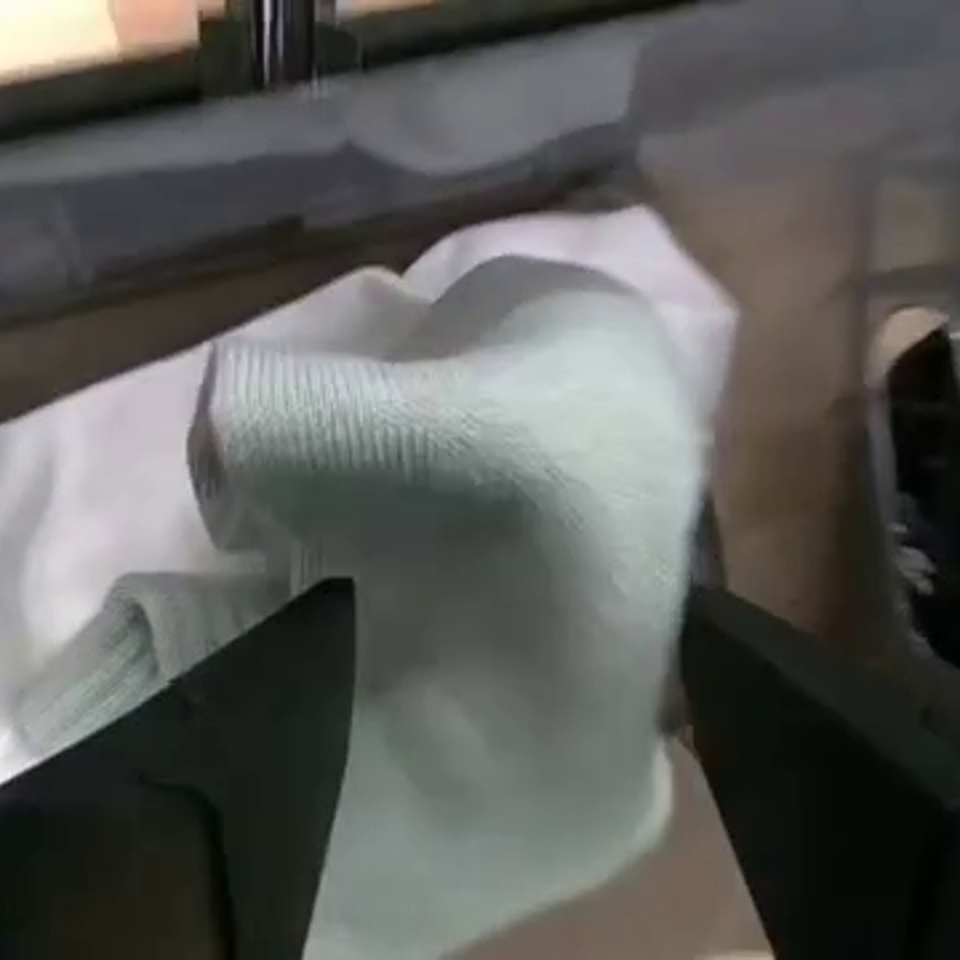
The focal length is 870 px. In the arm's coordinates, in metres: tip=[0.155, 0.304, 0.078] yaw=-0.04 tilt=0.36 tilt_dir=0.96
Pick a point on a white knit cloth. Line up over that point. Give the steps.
White knit cloth: pixel (492, 508)
Where the gripper would land: (523, 637)
Error right in the image ≈ -0.006 m
Error up in the image ≈ 0.017 m
Image right, in the arm's axes = (cos(yaw), sin(yaw)) = (cos(-0.04), sin(-0.04)) = (0.999, -0.040)
Image up, in the arm's axes = (-sin(yaw), cos(yaw)) = (0.040, 0.999)
Move = error right · image right + error up · image up = -0.006 · (0.999, -0.040) + 0.017 · (0.040, 0.999) = (-0.005, 0.017) m
Target = tip + move = (0.155, 0.304) + (-0.005, 0.017) = (0.150, 0.321) m
Distance to move = √((-0.005)² + 0.017²) = 0.018 m
Lined up before the move (within 0.02 m)? 0.018 < 0.02, so yes
